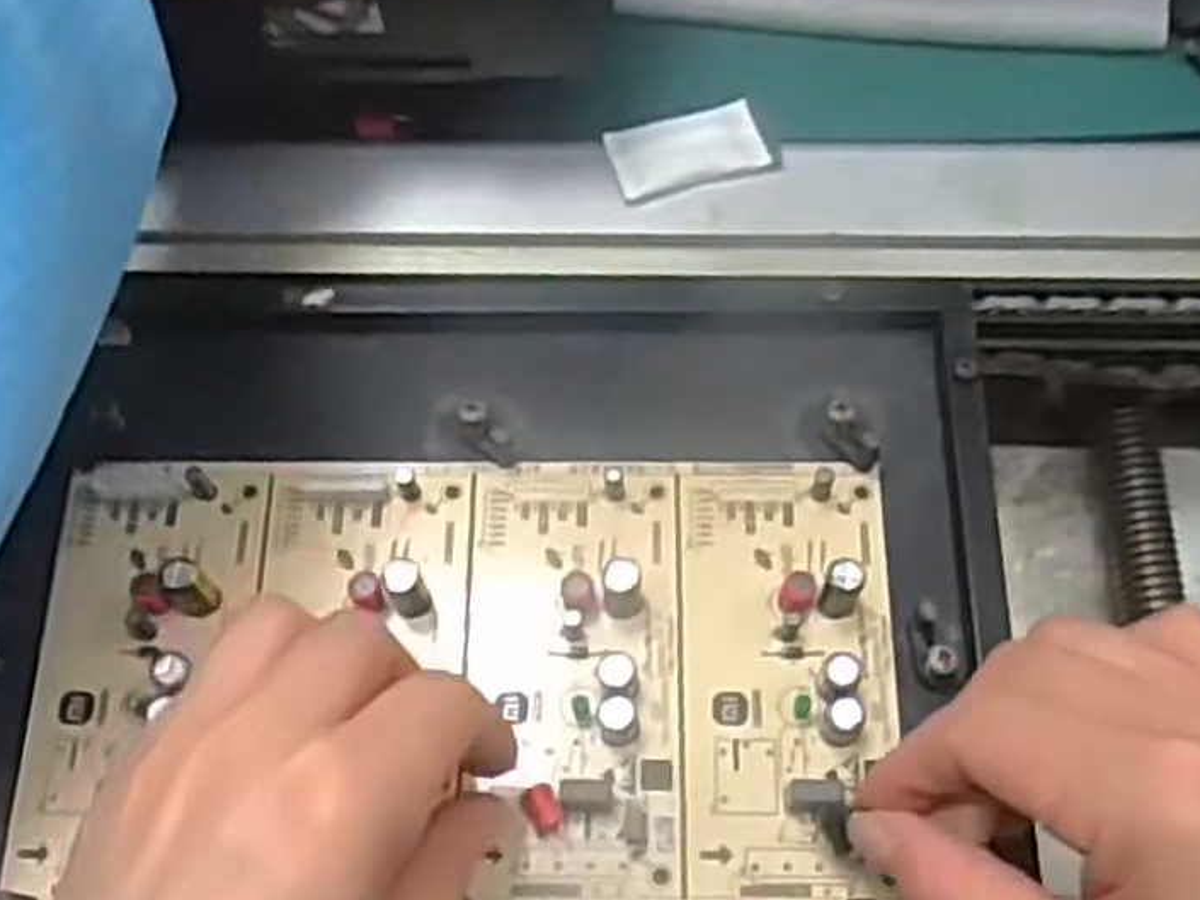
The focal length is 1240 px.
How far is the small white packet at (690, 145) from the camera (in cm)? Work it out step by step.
Endpoints: (612, 172), (763, 134)
Physical size ≈ 4.6 cm
Size in the image = √((763 - 612)² + (172 - 134)²) = 156 px
Depth = focal length · physical size / size in the image = 1240 · 4.6 / 156 = 36.6 cm
